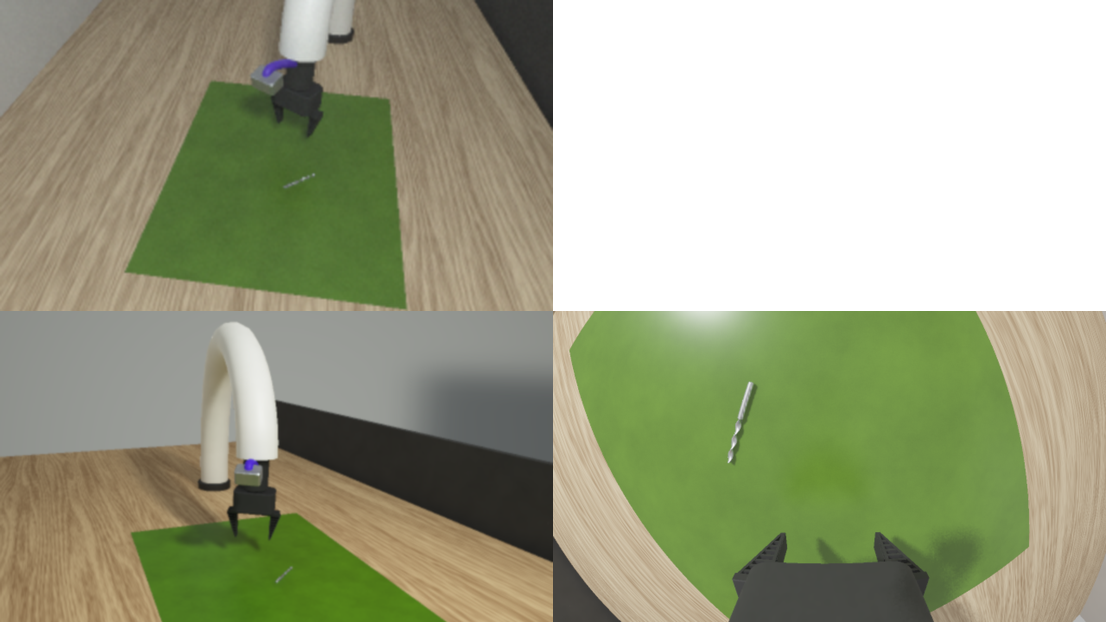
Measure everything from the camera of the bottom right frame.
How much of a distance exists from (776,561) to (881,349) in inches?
6.14

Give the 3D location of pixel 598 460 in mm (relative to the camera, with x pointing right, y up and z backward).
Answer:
(-255, 6, -163)

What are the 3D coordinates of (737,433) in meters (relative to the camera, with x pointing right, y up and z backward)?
(-0.068, 0.024, -0.159)

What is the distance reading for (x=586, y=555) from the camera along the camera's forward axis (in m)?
0.202

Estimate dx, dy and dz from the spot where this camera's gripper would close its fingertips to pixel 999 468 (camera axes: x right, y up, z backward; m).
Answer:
(0.161, 0.048, -0.029)

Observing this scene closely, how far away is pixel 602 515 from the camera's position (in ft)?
0.595

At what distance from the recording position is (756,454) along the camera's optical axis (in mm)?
168

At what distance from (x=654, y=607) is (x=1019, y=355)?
543mm

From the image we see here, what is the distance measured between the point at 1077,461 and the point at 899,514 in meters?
0.282

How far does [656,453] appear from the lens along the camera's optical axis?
0.164 m

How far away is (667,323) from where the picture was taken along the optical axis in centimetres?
13.3

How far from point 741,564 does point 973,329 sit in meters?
0.298

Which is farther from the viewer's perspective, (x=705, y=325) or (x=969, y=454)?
(x=969, y=454)

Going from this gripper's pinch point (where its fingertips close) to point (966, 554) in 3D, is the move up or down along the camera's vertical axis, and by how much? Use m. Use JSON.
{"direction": "down", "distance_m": 0.044}

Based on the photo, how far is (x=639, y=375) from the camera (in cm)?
14.3

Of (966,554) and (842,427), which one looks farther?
(966,554)

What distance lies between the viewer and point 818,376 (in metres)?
0.154

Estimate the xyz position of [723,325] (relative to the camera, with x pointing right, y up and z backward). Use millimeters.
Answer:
(-80, 106, -139)

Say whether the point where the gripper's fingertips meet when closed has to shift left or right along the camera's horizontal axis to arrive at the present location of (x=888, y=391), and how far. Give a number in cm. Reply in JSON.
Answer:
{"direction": "right", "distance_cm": 4.2}

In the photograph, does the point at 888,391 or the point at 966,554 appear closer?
the point at 888,391

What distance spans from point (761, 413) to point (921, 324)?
5.46 inches

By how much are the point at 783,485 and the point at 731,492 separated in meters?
0.045

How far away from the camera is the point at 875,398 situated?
15.9 cm

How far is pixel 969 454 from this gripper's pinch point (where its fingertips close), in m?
0.136

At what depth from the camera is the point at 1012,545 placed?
20.8cm
